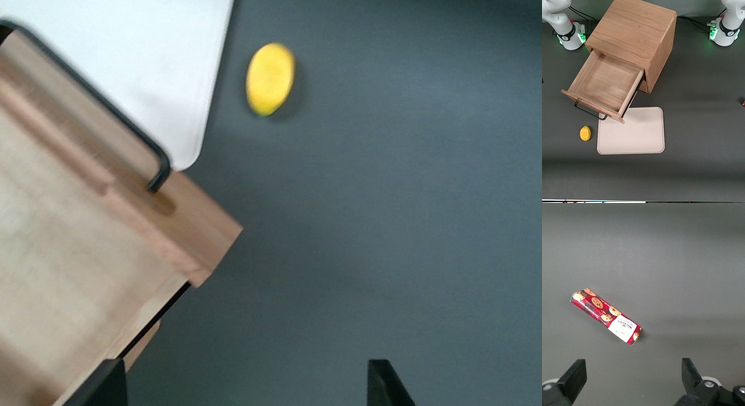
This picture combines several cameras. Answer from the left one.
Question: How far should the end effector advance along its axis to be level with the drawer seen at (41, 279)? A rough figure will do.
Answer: 0.22 metres.

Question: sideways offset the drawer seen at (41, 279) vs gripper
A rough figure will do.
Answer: 0.20 metres to the left.

